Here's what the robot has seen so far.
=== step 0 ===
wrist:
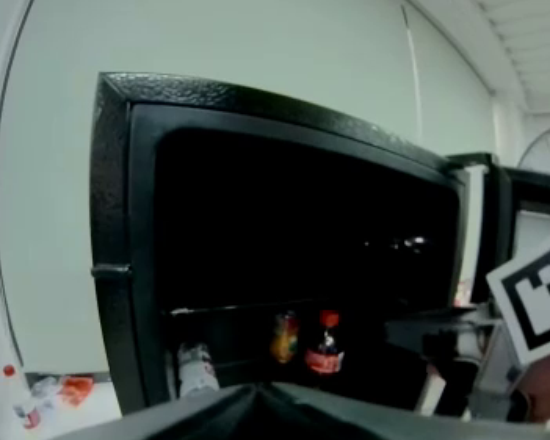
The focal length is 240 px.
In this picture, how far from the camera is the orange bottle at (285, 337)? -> 47.9 cm
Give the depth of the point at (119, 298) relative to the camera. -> 11.4 cm
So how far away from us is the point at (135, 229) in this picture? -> 12.2 cm
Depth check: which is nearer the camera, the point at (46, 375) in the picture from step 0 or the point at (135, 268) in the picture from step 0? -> The point at (135, 268) in the picture from step 0
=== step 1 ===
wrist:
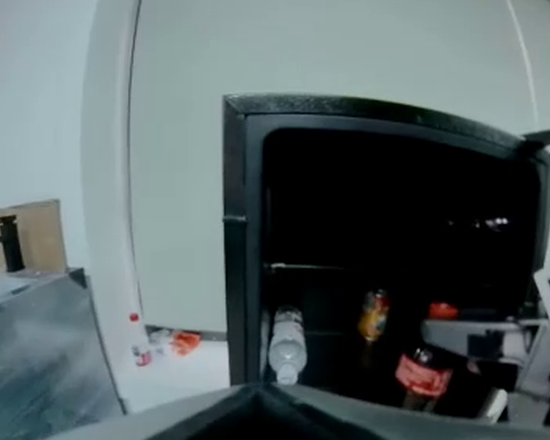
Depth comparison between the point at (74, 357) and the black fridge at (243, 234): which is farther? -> The point at (74, 357)
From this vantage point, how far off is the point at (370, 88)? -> 79.0 cm
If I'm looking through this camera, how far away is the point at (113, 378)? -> 60.9 cm
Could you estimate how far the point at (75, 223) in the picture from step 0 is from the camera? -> 55.0 cm
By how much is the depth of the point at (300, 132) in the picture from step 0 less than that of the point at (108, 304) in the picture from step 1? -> 47.3 cm
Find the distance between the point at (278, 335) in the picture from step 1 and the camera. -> 38.4 cm
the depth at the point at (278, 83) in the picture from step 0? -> 82.8 cm
